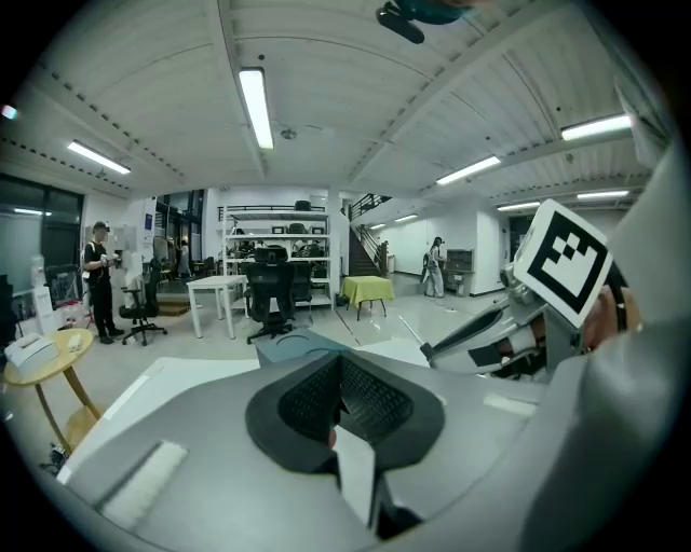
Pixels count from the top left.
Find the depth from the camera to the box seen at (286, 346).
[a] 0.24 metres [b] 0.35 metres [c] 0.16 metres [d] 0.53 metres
b
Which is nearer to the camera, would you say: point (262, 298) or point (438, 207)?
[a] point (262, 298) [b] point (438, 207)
a
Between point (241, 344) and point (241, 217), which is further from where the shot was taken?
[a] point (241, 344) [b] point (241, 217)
b
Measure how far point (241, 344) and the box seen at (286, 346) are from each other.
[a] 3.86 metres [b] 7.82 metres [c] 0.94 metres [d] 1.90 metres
d
